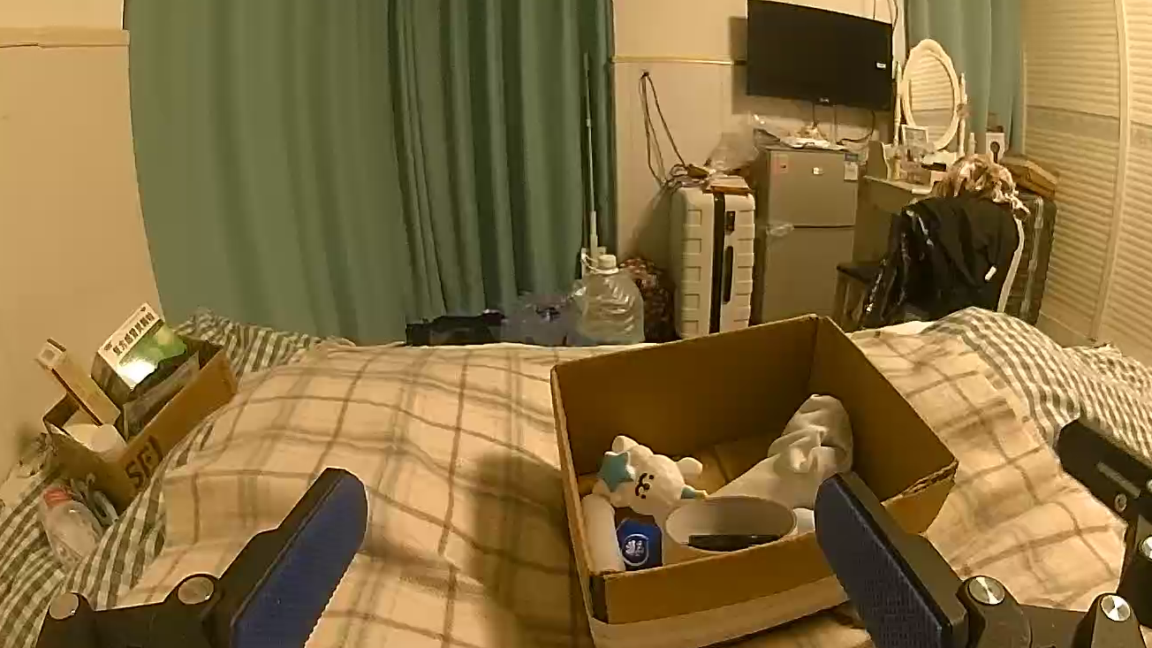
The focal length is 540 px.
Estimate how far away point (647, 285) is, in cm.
208.8
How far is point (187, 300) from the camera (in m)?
0.826
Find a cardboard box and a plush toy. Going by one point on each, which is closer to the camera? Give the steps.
Cardboard box: at (191, 402), depth ≈ 44.2 cm
Plush toy: at (647, 482), depth ≈ 36.2 cm
Depths: 36.2 < 44.2
Answer: plush toy
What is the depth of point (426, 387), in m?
0.447
